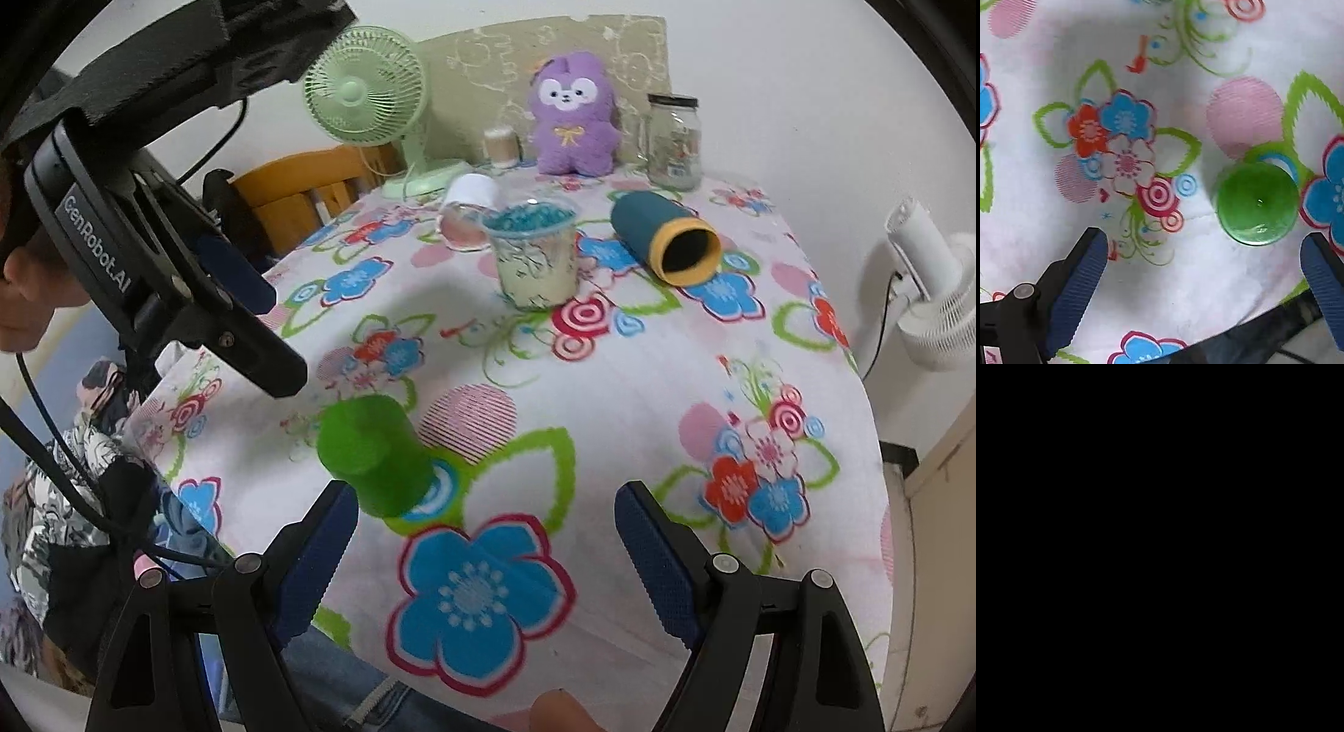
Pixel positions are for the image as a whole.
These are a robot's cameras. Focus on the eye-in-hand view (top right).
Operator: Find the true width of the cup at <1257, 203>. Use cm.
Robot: ~5.0 centimetres
